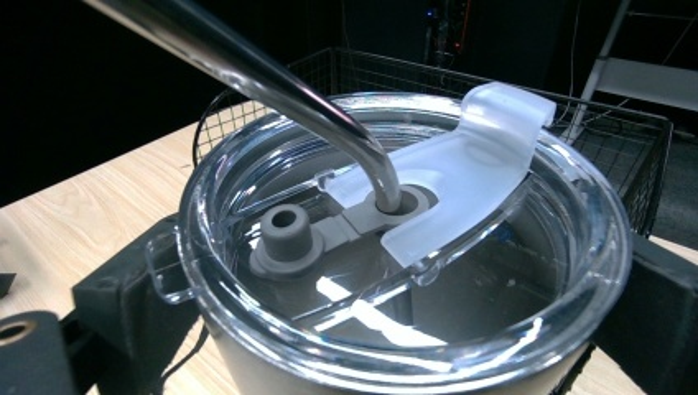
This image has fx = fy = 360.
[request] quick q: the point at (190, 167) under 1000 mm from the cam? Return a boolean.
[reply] true
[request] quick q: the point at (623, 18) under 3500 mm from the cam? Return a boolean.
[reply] true
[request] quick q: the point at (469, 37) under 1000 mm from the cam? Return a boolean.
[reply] false
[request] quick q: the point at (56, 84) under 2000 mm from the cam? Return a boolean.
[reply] true
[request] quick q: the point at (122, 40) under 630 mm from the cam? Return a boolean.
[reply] false
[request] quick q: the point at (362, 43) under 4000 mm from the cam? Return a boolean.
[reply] true
